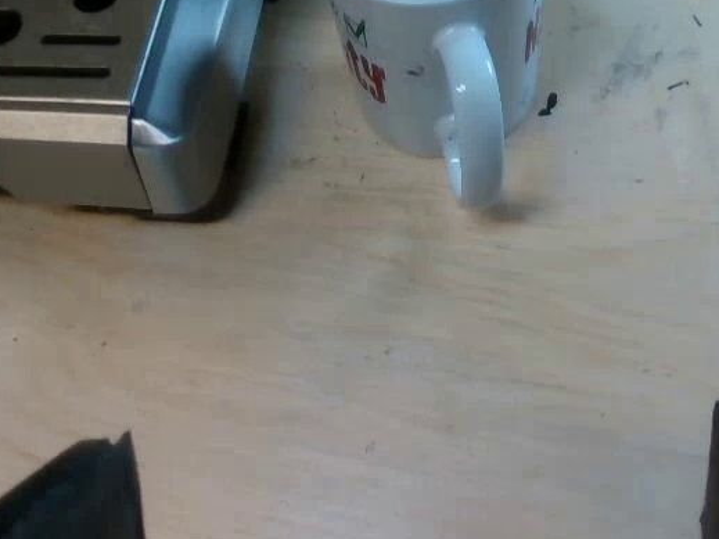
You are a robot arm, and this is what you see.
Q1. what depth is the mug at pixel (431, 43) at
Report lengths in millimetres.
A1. 302 millimetres

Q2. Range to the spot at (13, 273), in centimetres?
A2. 37.4 centimetres

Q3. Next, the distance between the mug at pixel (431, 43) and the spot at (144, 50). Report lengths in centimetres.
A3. 11.8 centimetres

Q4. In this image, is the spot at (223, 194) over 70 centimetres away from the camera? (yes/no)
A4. no

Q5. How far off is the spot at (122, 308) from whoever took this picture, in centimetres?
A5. 35.9 centimetres

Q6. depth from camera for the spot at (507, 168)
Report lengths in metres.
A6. 0.362 metres

